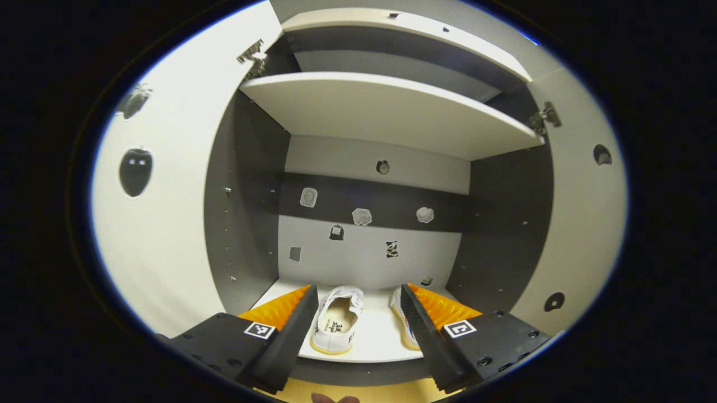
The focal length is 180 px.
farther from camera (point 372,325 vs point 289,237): Point 289,237.
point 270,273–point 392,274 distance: 13 inches.
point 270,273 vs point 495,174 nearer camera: Point 495,174.
